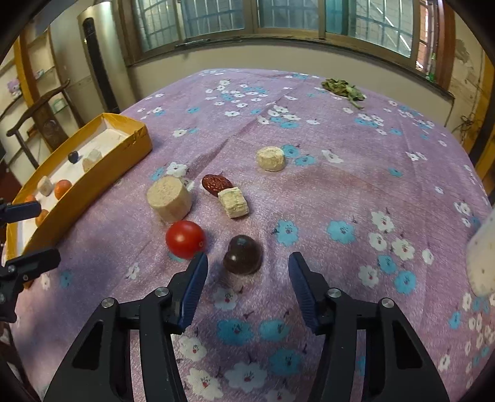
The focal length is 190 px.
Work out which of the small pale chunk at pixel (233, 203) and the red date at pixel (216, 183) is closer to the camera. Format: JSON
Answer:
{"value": "small pale chunk"}
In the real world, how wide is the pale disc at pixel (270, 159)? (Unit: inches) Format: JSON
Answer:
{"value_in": 1.2}
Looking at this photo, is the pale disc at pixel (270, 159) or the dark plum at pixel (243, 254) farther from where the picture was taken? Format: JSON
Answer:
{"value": "pale disc"}
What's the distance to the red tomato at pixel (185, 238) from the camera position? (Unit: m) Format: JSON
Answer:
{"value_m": 0.127}
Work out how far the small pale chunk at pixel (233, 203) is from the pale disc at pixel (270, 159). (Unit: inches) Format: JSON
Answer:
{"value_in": 2.7}
